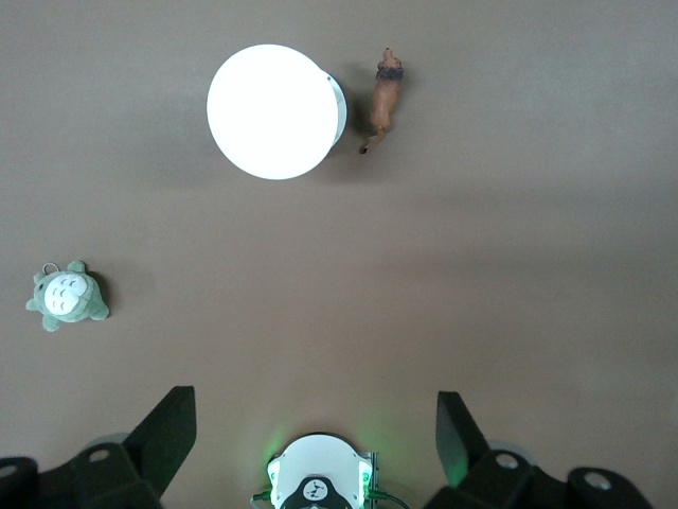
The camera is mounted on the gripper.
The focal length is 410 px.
Q1. In this picture, how far from the camera is point (420, 145)? Reply in plain English.
A1. That's 58.8 cm.

Q2. Locate the table and estimate the distance from the camera (centimeters).
A2. (318, 276), 64.5 cm

